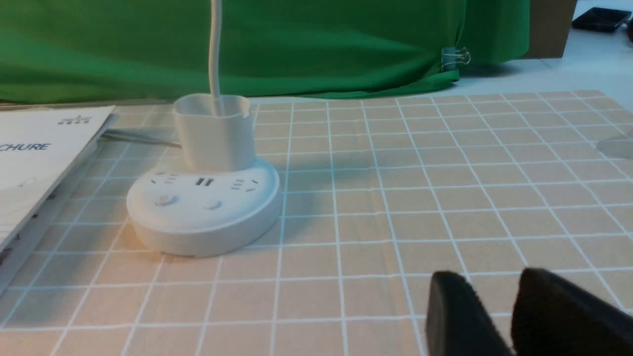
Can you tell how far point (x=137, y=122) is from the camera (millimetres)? 575 millimetres
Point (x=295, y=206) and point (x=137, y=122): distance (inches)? 11.0 inches
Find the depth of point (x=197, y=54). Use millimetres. 610 millimetres
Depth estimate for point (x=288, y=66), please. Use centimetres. 62.4 centimetres
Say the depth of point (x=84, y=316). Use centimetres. 31.8 centimetres
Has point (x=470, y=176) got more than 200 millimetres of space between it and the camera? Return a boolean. True
